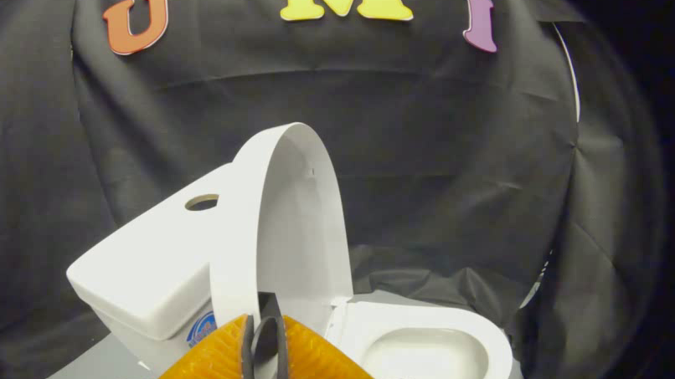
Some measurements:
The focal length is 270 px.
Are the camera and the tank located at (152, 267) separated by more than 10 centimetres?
yes
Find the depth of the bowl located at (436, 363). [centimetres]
~44.6 centimetres
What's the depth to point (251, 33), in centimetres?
~72.3 centimetres
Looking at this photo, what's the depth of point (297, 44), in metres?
~0.744 metres
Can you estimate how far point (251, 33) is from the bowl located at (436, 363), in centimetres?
~117.2 centimetres
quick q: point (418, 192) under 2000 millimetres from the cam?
yes
